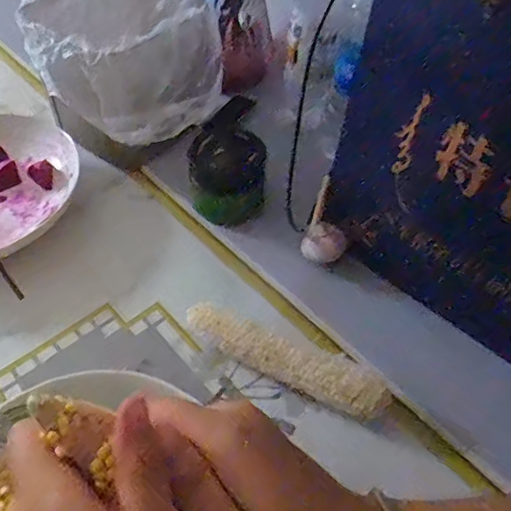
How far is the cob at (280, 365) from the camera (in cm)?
37.9
